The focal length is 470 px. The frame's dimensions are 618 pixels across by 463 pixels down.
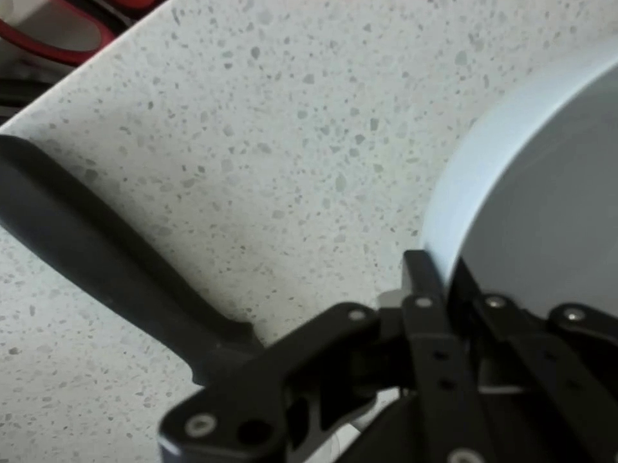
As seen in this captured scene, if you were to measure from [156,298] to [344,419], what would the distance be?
0.10 metres

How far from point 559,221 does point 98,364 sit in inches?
8.60

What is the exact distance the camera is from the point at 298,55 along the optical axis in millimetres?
178

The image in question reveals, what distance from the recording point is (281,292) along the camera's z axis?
0.21 m

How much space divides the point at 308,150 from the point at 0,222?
11.3cm

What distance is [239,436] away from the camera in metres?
0.09

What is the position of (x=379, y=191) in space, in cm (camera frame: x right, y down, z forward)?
(3.0, -1.7, 20.0)

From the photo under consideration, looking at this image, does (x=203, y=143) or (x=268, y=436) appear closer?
(x=268, y=436)

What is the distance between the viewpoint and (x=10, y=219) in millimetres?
172

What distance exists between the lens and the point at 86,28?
272mm

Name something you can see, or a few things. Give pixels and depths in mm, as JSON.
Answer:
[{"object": "bowl", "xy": [597, 193], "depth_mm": 204}]

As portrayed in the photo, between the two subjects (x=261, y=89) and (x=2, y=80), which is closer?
(x=261, y=89)

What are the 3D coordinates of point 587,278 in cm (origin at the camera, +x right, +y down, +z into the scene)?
(13.5, 2.3, 22.0)

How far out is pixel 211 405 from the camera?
0.296 ft

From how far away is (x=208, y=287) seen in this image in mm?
210

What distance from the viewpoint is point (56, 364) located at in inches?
8.54

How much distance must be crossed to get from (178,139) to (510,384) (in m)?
0.14
